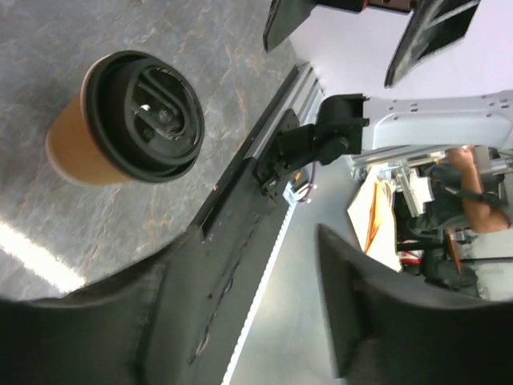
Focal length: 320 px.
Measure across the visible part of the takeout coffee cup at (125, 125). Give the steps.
Actual size ~ 8.2 cm
Edges: (125, 51), (125, 180)
Size in pixels = 180 - 51 = 129 px
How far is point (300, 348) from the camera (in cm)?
48.4
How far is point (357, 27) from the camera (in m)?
0.654
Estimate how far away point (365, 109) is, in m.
0.436
